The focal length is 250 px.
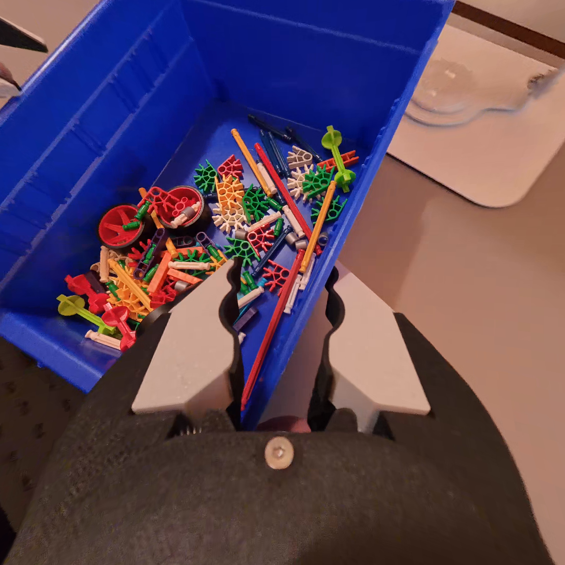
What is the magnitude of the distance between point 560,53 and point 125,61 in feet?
1.32

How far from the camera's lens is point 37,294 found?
0.613 feet

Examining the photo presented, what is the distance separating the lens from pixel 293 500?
0.04 metres

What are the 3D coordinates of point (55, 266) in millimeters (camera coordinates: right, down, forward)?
(-176, -12, 191)

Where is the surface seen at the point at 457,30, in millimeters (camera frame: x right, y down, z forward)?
(184, -264, 258)

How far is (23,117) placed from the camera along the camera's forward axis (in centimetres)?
15.0

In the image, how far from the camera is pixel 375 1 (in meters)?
0.15

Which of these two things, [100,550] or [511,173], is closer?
[100,550]

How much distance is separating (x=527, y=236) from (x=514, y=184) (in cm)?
4.6

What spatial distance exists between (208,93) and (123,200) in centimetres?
14.3

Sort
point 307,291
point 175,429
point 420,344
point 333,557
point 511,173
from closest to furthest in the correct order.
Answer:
point 333,557
point 175,429
point 420,344
point 307,291
point 511,173

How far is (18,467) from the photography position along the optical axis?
0.17 meters

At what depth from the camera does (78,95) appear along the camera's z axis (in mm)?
168

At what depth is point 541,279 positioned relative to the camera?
0.19 metres

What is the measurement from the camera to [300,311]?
0.366 ft

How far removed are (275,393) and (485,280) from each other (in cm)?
18.7

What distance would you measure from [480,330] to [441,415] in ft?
0.55

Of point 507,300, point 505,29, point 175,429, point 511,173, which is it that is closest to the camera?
point 175,429

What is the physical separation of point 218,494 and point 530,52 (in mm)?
428

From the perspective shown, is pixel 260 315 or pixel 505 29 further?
pixel 505 29

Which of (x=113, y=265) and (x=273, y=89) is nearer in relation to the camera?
(x=113, y=265)

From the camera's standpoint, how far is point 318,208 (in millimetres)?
217

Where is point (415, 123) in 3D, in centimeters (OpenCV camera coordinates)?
(12.7, -15.1, 23.5)
